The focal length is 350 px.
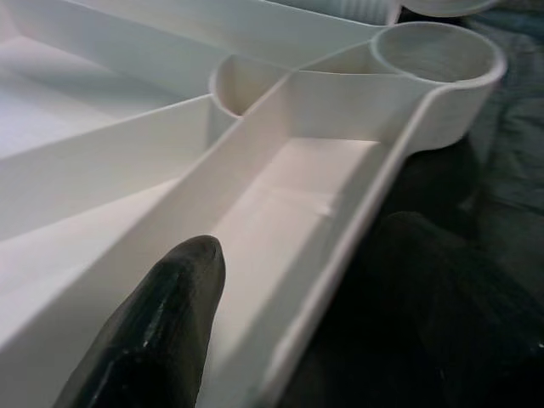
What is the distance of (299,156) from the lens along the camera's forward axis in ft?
0.576

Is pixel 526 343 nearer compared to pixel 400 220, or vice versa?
pixel 526 343

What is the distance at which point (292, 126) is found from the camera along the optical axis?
0.182 metres

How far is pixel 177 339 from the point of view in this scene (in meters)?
0.062

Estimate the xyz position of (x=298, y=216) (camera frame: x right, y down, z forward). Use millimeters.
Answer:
(10, 5, 152)

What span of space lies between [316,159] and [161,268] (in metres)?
0.118

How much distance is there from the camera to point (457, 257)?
71mm

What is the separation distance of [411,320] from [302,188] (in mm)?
95

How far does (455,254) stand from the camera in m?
0.072

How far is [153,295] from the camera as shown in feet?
0.212

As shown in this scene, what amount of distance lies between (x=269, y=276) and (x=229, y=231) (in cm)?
2.7

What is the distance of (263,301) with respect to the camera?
125 mm

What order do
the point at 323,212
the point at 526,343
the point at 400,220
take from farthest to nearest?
the point at 323,212 → the point at 400,220 → the point at 526,343

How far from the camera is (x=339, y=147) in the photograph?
0.178 metres

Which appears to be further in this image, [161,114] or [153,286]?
[161,114]

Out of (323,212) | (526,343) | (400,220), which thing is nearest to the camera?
(526,343)

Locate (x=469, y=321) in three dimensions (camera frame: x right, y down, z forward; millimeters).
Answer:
(35, 21, 62)

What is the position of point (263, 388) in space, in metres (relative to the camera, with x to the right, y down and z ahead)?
(-0.003, 0.039, 0.072)

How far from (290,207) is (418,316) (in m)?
0.087

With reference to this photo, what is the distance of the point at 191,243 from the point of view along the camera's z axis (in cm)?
8.8

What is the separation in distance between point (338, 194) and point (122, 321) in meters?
0.115

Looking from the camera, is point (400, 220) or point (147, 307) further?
point (400, 220)

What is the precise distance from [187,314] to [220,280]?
0.021m
